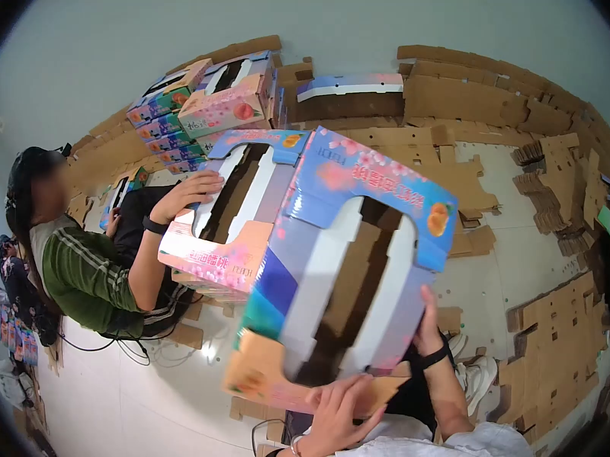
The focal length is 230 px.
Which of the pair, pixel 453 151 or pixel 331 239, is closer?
pixel 331 239

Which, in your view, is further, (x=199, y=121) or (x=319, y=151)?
(x=199, y=121)

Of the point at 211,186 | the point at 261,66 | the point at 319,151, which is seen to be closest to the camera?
the point at 319,151

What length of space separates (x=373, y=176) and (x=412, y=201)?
0.067m

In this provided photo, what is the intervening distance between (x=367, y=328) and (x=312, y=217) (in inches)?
6.75

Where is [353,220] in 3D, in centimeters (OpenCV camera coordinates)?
(6.1, -1.1, 29.6)

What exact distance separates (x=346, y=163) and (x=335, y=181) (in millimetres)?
31

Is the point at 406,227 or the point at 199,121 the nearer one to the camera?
the point at 406,227

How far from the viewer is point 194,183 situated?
1.509 feet

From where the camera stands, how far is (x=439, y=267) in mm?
295

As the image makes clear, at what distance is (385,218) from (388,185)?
9.9 centimetres

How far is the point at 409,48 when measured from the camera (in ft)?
2.388

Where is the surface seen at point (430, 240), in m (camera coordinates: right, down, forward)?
(0.179, 0.018, 0.300)

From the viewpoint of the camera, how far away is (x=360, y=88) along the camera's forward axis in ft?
2.774

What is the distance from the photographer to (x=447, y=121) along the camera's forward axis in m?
1.002

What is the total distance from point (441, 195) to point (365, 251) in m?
0.156

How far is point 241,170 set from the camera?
0.632 meters

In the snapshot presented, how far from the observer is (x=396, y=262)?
29.9 centimetres

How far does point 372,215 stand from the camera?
0.384m

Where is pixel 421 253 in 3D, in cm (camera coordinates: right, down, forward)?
(16.2, 3.6, 29.5)

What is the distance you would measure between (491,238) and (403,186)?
693mm

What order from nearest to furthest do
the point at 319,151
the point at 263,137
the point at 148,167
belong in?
the point at 319,151, the point at 263,137, the point at 148,167

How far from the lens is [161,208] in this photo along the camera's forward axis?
455 mm
